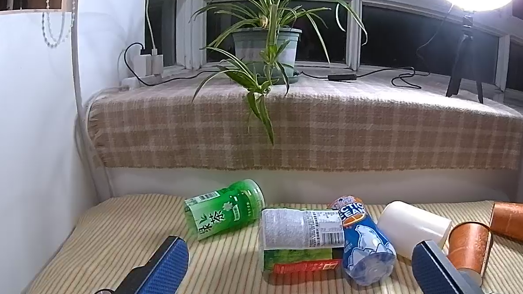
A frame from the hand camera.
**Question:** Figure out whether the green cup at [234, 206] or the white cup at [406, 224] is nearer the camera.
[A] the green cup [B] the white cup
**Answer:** B

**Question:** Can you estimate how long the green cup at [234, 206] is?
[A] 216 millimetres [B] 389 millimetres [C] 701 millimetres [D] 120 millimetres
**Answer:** D

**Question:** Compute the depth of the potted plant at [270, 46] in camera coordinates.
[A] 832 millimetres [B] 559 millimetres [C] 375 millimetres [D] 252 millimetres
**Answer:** C

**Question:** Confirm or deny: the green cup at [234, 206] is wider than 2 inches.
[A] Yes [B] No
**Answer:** A

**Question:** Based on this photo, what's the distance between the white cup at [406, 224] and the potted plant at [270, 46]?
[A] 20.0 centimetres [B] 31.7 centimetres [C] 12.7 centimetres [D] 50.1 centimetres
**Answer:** B

